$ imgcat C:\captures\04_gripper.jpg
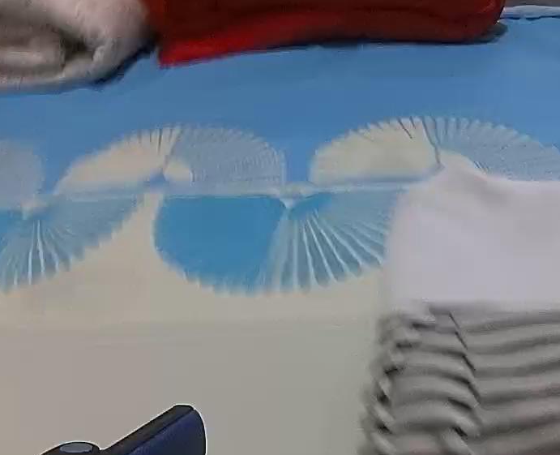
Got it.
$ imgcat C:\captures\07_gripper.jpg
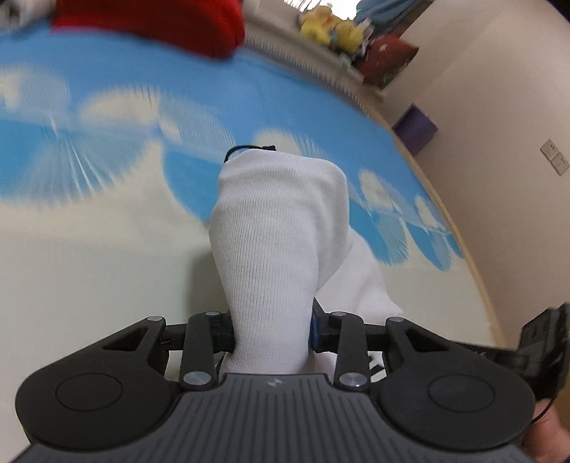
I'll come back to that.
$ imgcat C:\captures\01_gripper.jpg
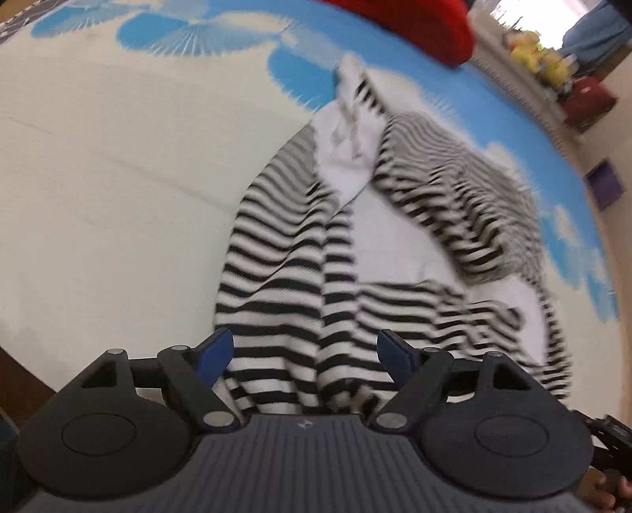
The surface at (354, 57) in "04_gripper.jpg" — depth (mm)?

~906 millimeters

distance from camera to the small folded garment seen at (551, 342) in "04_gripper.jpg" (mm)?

~295 millimeters

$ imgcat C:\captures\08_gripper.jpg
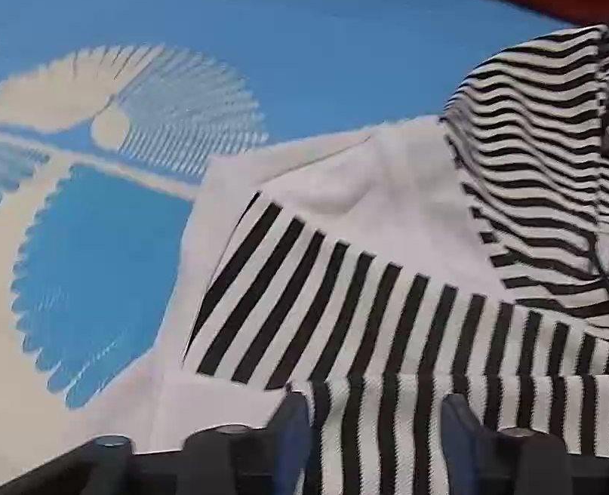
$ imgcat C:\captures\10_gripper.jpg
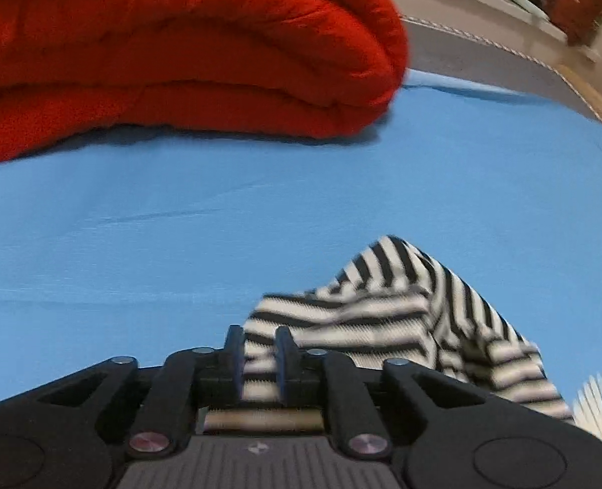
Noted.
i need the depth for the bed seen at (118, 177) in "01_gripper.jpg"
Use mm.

~223 millimeters

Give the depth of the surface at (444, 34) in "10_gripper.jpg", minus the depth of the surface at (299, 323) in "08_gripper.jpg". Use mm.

431 millimeters

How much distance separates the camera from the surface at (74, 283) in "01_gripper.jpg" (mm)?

~178 millimeters

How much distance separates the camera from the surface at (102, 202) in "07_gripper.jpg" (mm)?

~232 millimeters

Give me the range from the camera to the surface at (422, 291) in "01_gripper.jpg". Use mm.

~281 millimeters

